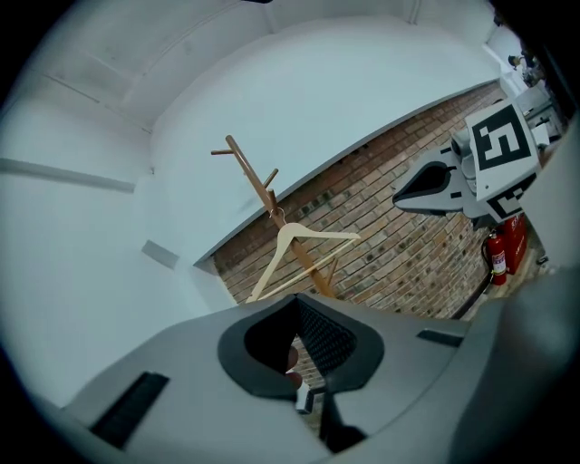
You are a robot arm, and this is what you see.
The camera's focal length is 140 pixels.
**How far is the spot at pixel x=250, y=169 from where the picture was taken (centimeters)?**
It's 45.6 centimeters away.

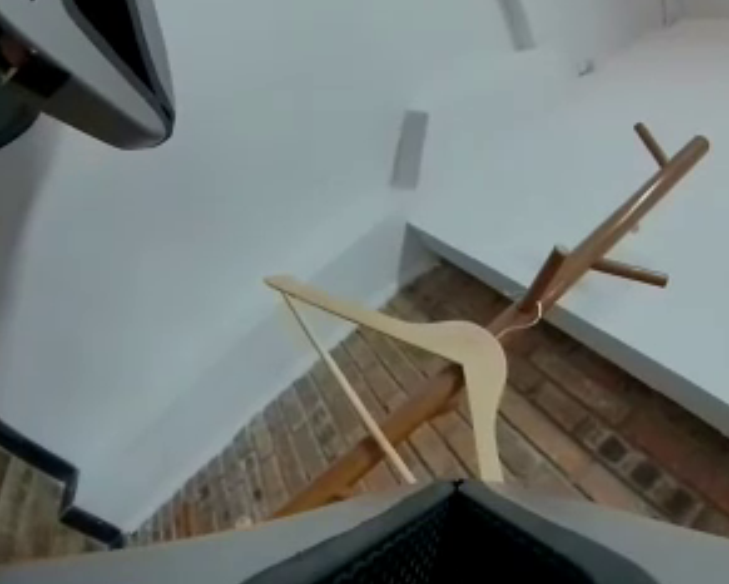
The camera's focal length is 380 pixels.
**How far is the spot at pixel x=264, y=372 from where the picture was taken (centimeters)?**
It's 106.6 centimeters away.

